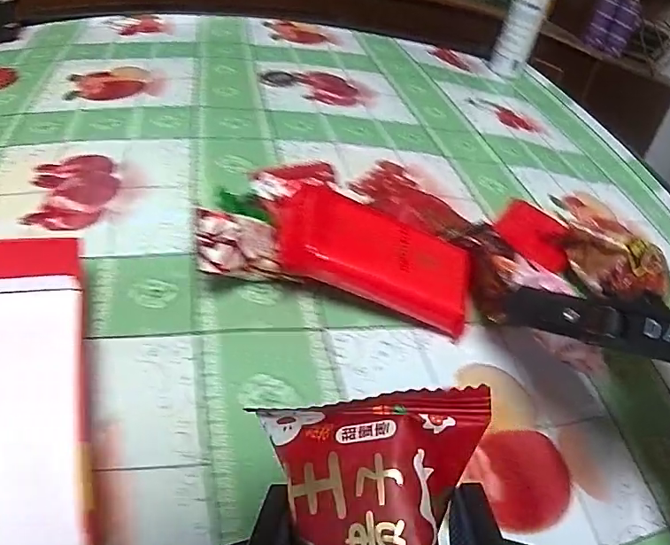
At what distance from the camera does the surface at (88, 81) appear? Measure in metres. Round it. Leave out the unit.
0.44
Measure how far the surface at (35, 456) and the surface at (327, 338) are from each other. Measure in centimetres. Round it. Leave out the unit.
14
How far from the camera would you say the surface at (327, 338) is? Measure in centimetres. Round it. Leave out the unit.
26
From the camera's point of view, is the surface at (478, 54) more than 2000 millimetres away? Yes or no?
No
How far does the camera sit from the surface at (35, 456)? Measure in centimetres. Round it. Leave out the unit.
17
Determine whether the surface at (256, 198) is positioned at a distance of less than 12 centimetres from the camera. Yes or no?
No
